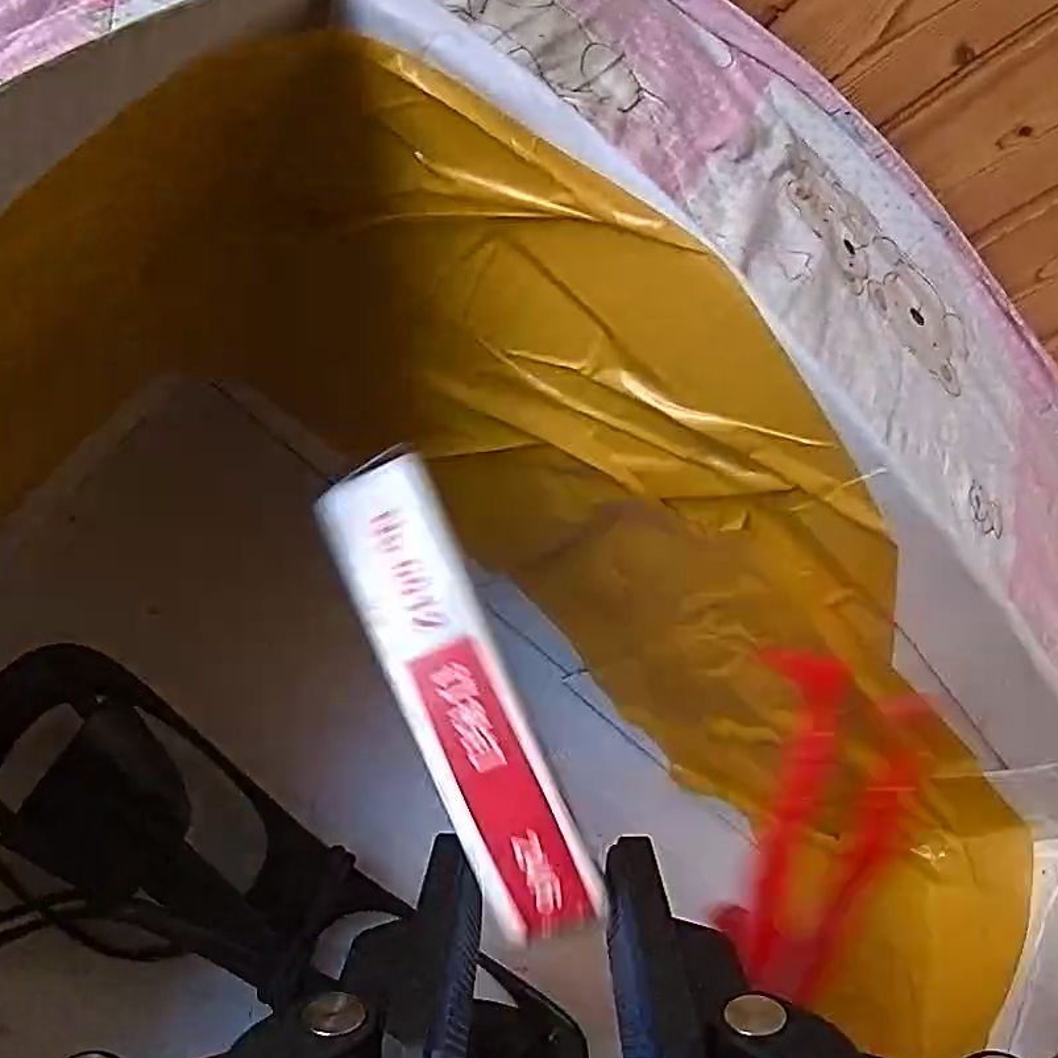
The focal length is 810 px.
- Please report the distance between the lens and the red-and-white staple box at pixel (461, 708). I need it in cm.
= 9.5
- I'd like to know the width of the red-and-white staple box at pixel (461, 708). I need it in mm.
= 13
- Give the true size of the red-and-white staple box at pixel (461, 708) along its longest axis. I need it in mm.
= 60
